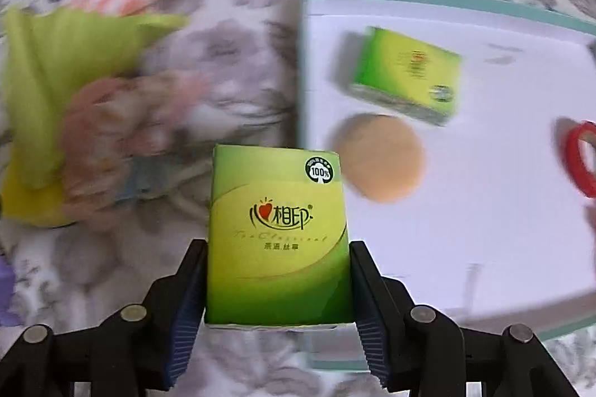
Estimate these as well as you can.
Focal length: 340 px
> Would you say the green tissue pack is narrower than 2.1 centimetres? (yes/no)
no
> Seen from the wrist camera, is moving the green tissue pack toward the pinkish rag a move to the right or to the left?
left
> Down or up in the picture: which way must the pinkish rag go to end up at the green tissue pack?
down
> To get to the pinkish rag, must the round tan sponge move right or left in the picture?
left
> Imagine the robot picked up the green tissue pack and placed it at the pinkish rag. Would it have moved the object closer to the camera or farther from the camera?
farther
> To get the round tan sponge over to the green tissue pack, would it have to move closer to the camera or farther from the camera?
closer
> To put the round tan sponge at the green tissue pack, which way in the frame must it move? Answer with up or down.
down
